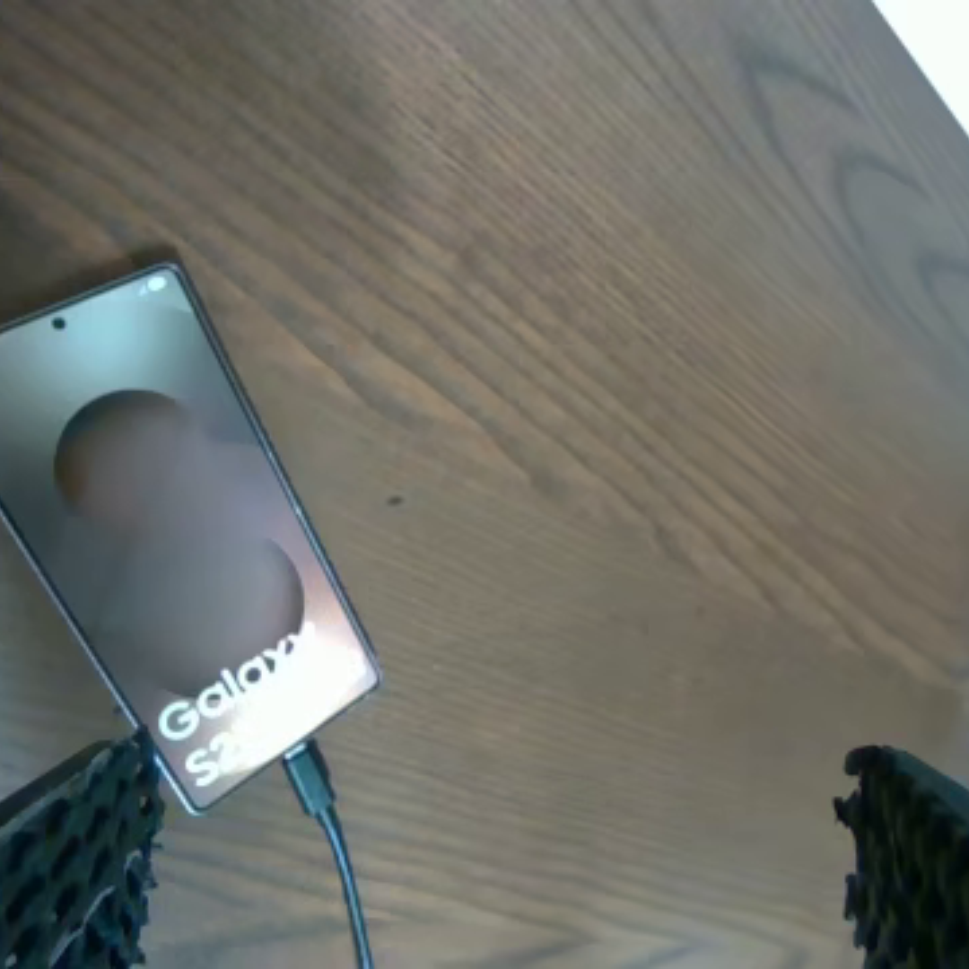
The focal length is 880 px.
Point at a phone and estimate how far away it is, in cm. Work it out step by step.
Position in the image: (92, 402)
Edge pixels: (42, 313), (300, 742)
Size in pixels = √((300 − 42)² + (742 − 313)²) = 501 px
Physical size ≈ 15.9 cm
Distance from the camera = focal length × physical size / size in pixels = 880 × 15.9 / 501 = 27.9 cm
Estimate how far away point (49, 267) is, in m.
0.254
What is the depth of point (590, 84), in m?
0.377
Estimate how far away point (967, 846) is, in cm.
7.2
